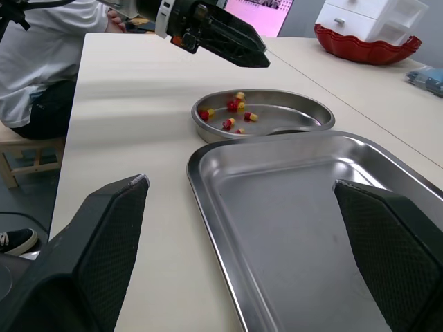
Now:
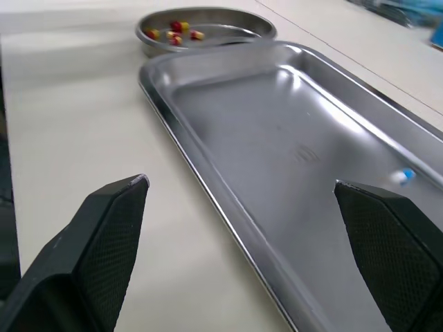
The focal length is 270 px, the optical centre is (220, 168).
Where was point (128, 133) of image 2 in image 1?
[167, 223]
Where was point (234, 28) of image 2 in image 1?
[290, 109]
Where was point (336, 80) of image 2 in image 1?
[404, 183]
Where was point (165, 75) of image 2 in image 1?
[213, 163]
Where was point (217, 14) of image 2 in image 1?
[273, 96]
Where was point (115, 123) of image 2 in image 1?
[155, 209]
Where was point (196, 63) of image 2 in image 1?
[248, 152]
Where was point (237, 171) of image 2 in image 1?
[281, 294]
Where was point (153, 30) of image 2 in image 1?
[209, 110]
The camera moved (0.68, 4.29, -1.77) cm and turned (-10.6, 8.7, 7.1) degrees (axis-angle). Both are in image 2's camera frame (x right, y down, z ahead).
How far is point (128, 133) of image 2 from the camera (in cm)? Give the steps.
In image 1: (167, 223)
Lens distortion: small
Without the rotation = (167, 223) rotated by (10.6, -8.7, -7.1) degrees = (129, 182)
Parallax in y = 182 - 133 = 49 px
Pixels from centre = 182 - 168 = 14 px
Depth = (focal length × move down - pixels from centre × move ahead) / parallax = (270 × 4.29 - 14 × (-1.77)) / 49 = (1158.3 - (-24.78)) / 49 = 1183.08 / 49 = 24.1 cm
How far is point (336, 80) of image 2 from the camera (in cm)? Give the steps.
In image 1: (404, 183)
Lens distortion: too large to triangulate
Depth ≈ 29.5 cm
